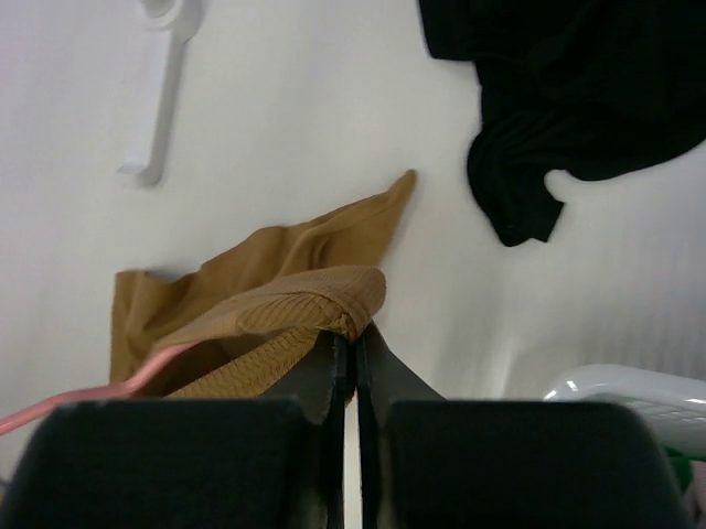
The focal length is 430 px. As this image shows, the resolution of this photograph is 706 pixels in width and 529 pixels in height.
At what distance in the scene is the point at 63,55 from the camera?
48.5 centimetres

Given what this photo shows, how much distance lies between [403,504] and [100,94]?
555mm

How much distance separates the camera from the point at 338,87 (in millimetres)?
387

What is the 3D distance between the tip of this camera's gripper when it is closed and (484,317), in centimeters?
20.4

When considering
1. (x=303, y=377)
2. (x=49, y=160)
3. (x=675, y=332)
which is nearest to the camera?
(x=303, y=377)

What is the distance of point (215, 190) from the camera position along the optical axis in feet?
1.334

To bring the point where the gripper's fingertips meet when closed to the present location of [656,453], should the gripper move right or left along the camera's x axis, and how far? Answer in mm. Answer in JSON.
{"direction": "right", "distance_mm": 25}

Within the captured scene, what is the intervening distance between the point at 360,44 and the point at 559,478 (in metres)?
0.418

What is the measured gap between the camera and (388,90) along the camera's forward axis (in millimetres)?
373

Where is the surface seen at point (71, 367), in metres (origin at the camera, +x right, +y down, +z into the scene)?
(-0.284, 0.098, 0.425)

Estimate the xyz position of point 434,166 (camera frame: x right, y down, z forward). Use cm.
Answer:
(6.3, -8.4, 35.3)

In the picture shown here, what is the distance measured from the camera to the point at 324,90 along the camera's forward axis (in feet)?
1.279

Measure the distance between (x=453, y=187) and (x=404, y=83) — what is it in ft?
0.344

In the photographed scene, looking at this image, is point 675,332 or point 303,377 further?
point 675,332

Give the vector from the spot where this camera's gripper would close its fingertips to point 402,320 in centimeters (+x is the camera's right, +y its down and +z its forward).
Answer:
(3.7, 2.1, 19.4)

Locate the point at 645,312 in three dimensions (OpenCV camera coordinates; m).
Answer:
(0.202, 0.030, 0.299)

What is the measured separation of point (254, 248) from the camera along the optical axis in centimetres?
37.2

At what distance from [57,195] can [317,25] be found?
1.069 ft

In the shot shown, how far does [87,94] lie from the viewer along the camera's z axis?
1.533 ft

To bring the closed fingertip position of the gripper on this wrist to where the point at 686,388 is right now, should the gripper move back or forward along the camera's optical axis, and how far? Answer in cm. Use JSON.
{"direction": "forward", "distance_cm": 5.0}

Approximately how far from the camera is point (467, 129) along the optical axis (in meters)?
0.350

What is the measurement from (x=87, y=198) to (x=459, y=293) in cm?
39.0

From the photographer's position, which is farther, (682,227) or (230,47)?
(230,47)

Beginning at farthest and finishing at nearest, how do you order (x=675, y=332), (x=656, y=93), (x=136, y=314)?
(x=136, y=314) > (x=675, y=332) > (x=656, y=93)

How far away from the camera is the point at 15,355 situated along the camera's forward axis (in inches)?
17.55

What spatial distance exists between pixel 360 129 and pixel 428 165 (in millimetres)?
70

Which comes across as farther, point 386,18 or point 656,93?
point 386,18
